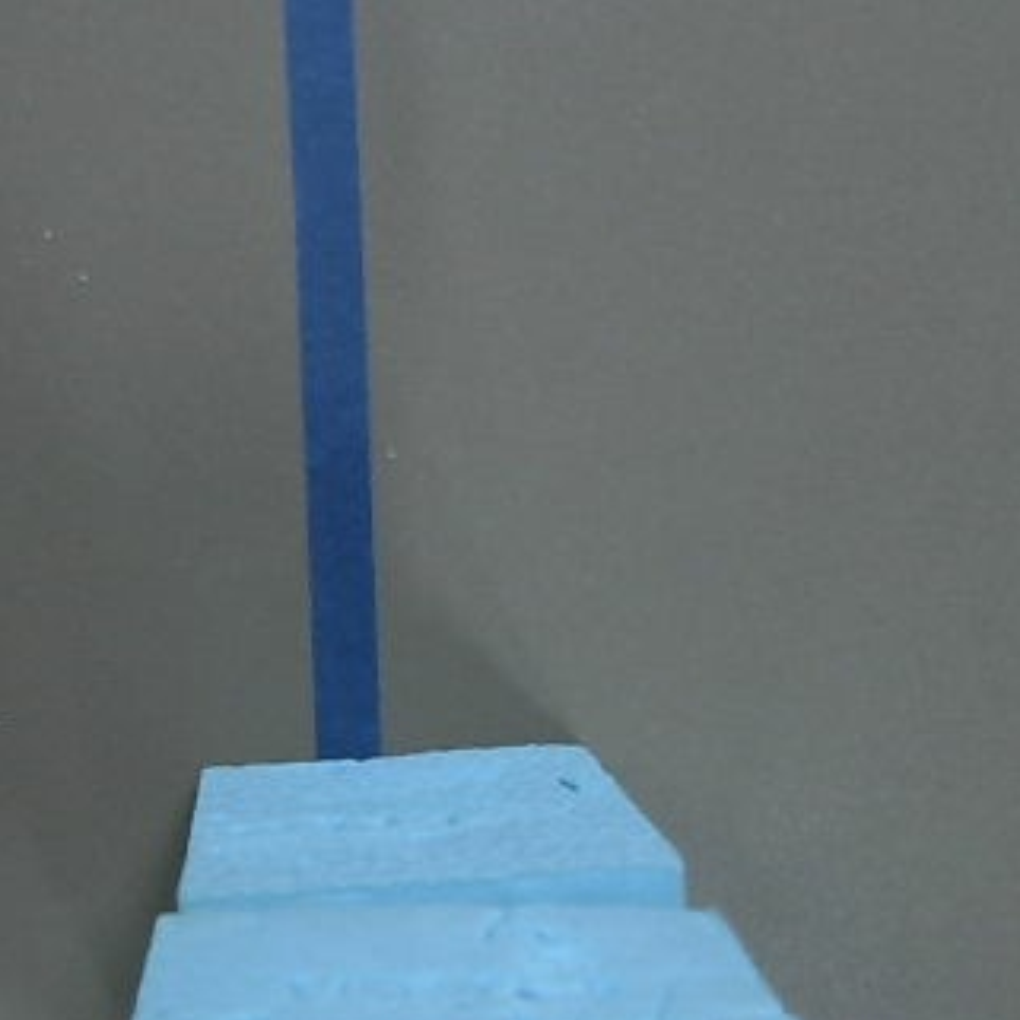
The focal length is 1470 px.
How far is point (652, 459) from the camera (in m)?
0.220
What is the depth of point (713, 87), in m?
0.214
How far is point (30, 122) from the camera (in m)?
0.210
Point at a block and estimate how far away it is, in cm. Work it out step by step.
Location: (462, 824)
Edge pixels: (191, 830), (652, 827)
Span in the image = √((652 - 191)² + (830 - 827)²) = 461 px
True span ≈ 5.9 cm
Depth = focal length × true span / span in the image = 1470 × 5.9 / 461 = 18.8 cm
